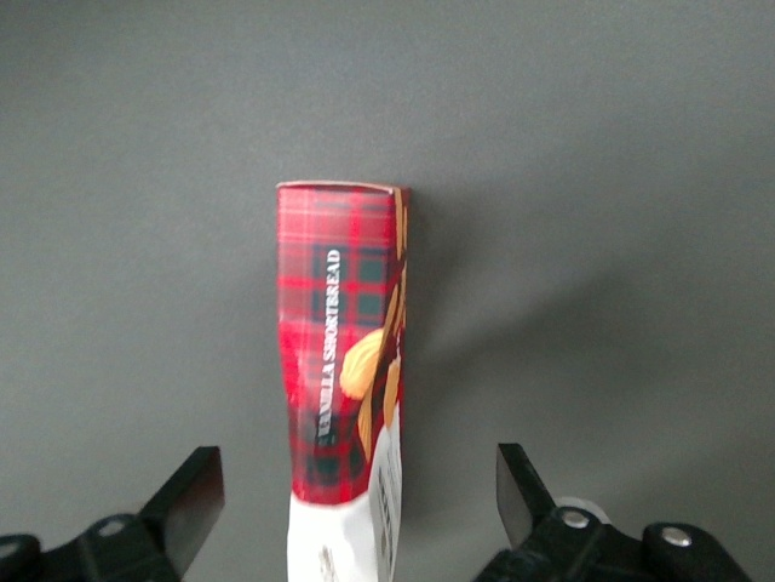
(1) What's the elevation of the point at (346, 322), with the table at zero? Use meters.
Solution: 0.108
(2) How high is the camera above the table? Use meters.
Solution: 0.264
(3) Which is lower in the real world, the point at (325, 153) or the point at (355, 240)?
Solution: point at (325, 153)
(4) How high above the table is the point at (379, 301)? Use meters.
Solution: 0.106
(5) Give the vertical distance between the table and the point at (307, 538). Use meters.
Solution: 0.109
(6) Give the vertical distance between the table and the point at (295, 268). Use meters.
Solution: 0.109
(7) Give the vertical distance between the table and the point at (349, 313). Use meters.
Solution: 0.108
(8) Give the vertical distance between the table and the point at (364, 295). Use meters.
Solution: 0.108
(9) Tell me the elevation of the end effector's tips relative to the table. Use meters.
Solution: 0.116
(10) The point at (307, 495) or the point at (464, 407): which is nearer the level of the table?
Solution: point at (464, 407)
